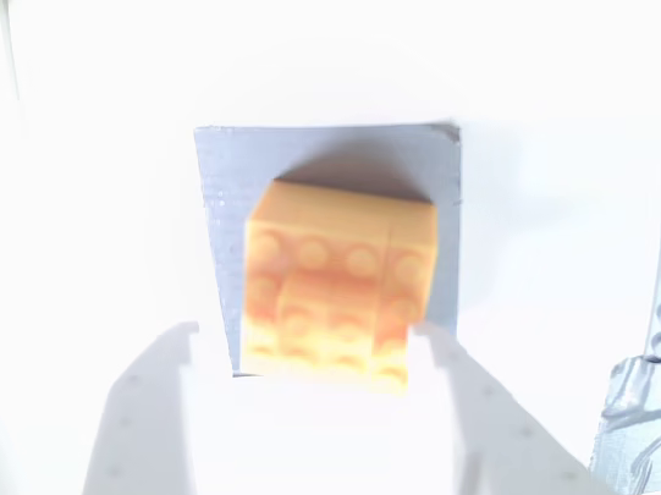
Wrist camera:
The scene depth at the spot at x=469, y=265 is 5.8 inches.
The 3D distance between the spot at x=252, y=153 and the spot at x=469, y=265 comes to 2.1 inches.
Of the pair the spot at x=10, y=152 and the spot at x=350, y=287, the one farther out is the spot at x=10, y=152.
From the lens, the spot at x=403, y=412 is about 6.6 inches away.
In camera coordinates, the spot at x=252, y=153 has a depth of 5.5 inches.
The distance from the spot at x=350, y=287 to the spot at x=10, y=152 is 3.6 inches.
The spot at x=403, y=412 and the spot at x=11, y=5 are 5.5 inches apart.
